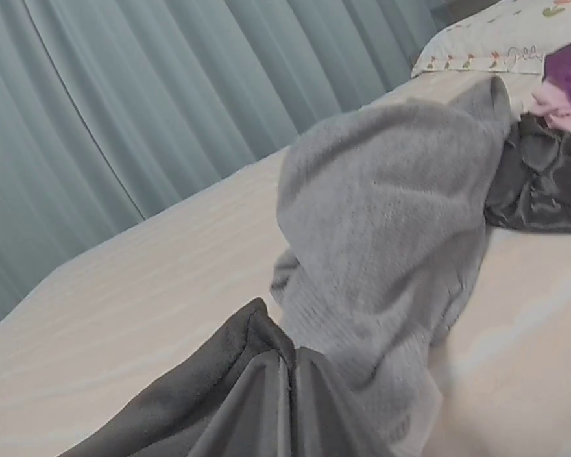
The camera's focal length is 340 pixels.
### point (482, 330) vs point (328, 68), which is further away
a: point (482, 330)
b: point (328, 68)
b

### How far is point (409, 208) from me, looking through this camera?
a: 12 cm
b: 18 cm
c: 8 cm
b

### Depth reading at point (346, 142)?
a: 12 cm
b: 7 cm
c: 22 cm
c

